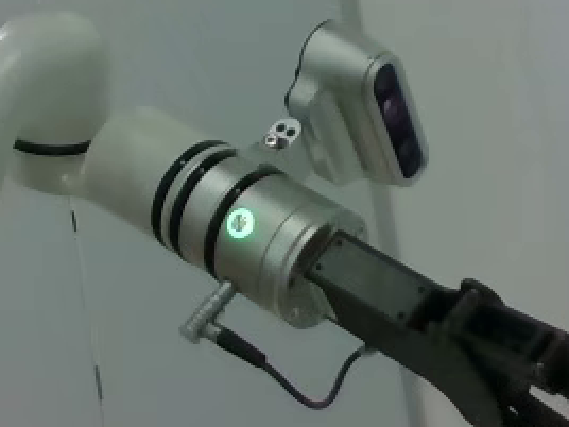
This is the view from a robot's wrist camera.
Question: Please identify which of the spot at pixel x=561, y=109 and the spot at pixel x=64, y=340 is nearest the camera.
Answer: spot at pixel x=561, y=109

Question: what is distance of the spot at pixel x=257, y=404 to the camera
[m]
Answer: 1.61

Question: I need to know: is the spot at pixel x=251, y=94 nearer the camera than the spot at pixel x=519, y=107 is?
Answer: no

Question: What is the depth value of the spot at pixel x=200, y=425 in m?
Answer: 1.60

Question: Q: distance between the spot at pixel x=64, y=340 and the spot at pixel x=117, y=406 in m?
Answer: 0.11

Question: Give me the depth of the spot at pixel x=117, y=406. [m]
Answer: 1.60

